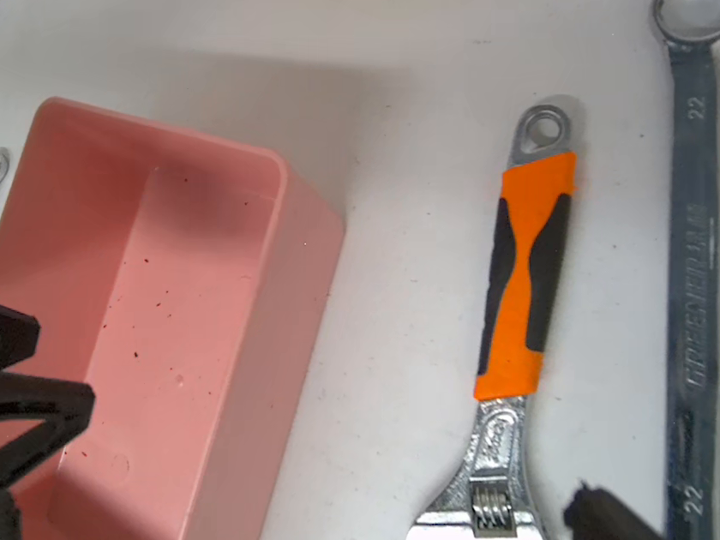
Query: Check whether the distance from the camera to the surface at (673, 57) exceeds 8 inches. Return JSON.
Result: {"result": true}
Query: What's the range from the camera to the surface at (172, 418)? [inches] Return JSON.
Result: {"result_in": 12}
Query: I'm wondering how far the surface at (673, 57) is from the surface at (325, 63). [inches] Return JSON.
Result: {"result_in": 6}
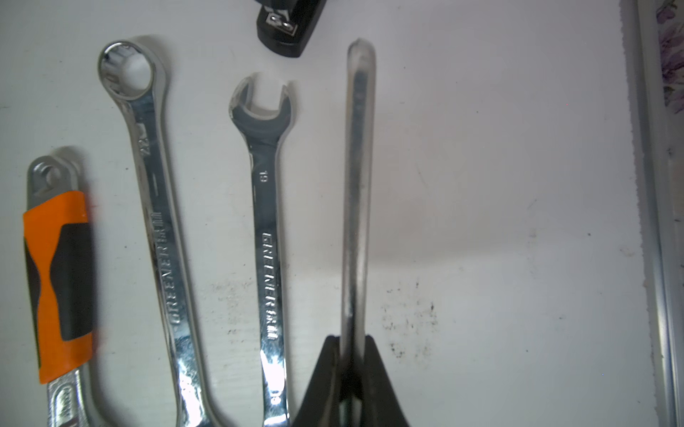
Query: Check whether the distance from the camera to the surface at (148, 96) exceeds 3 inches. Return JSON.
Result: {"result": true}
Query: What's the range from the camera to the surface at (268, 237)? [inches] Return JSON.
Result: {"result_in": 6}
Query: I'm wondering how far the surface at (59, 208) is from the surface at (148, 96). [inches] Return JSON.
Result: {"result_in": 3}
